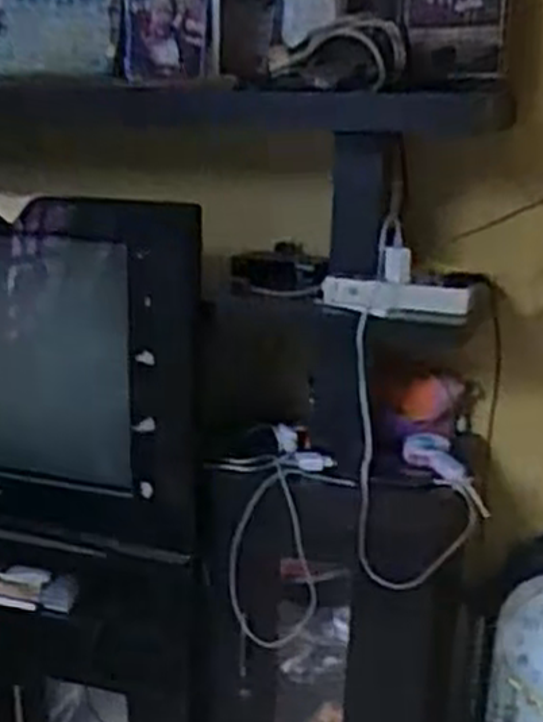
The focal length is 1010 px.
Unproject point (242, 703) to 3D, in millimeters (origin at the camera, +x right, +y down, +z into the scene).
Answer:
(-50, 604, 1715)

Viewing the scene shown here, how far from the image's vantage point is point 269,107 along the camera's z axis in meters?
1.451

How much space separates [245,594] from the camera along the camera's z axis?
1.661 meters

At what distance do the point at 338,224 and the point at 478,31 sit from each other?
389mm

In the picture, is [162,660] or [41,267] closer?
[162,660]

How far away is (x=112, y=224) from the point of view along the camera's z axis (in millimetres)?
1491

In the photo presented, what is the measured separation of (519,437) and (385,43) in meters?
0.789

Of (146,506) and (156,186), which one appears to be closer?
(146,506)

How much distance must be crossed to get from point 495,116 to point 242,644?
93.5cm

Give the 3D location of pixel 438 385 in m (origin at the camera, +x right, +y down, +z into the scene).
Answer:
(0.305, 0.047, 1.872)

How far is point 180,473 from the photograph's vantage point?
1631 mm

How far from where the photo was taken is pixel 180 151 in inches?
68.03

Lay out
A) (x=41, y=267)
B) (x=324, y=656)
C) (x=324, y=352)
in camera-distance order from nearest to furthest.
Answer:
(x=324, y=352)
(x=324, y=656)
(x=41, y=267)

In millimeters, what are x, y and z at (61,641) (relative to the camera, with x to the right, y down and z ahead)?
(-378, 503, 1748)

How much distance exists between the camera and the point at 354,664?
1959mm

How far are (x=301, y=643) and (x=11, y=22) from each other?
107.8cm

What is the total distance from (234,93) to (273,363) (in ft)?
1.468

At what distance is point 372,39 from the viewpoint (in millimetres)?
1464

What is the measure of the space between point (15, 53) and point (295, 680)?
1.124 meters

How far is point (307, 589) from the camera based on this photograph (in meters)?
1.669

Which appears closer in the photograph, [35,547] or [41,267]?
[35,547]

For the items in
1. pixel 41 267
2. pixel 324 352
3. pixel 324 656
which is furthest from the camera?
pixel 41 267

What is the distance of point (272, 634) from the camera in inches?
65.98
